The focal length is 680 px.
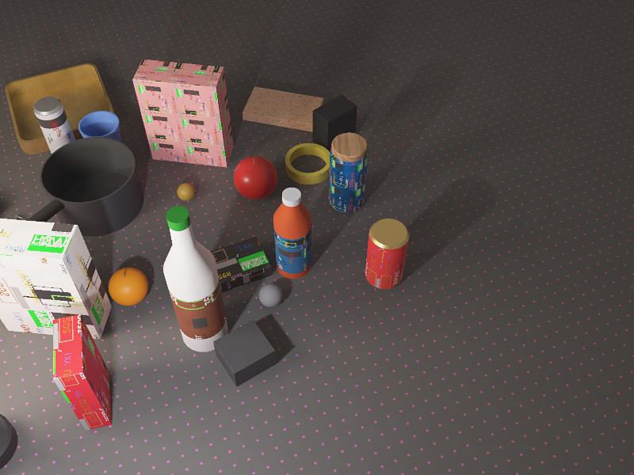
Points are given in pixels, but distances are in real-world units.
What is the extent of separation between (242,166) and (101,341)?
1.329ft

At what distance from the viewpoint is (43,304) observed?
1.06 meters

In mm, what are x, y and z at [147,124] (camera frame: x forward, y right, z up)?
(1317, -328, 219)

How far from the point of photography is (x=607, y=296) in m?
1.19

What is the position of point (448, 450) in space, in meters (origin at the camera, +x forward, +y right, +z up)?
(1.013, 0.196, -0.317)

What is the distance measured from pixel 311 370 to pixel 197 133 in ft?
1.71

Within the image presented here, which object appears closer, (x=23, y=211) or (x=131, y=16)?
(x=23, y=211)

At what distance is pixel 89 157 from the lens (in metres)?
1.33

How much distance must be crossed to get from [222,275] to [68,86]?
26.31 inches

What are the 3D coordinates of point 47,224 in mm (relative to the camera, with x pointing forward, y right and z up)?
(996, -395, 19)

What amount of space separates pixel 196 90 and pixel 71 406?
1.927 ft

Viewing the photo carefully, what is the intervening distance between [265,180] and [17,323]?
49.1 centimetres

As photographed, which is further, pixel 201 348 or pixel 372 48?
pixel 372 48

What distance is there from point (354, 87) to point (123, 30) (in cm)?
60.1

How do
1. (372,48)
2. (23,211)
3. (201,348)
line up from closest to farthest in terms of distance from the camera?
(201,348) → (23,211) → (372,48)

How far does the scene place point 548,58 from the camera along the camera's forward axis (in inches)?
63.38

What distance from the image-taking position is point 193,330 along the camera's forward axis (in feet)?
3.48

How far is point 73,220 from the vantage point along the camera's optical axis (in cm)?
123.1

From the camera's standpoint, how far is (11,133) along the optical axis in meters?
1.44

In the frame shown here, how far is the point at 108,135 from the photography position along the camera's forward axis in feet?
4.32

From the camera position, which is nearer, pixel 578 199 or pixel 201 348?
pixel 201 348

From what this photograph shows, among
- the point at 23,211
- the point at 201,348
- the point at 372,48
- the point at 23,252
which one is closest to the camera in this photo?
the point at 23,252

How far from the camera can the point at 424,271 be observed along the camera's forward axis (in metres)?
1.22
